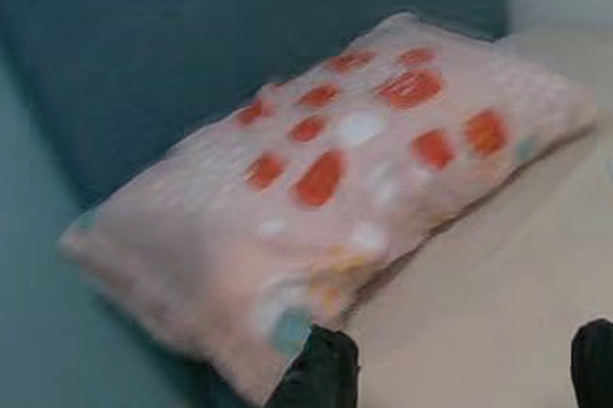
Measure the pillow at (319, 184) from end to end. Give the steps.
Actual size: about 56.3 cm
Endpoints: (149, 329), (486, 44)
Apparent size = sqrt((486 - 149)^2 + (329 - 44)^2) = 441 px
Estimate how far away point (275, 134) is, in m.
0.739
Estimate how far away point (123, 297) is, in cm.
77.5
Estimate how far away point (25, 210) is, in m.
0.829
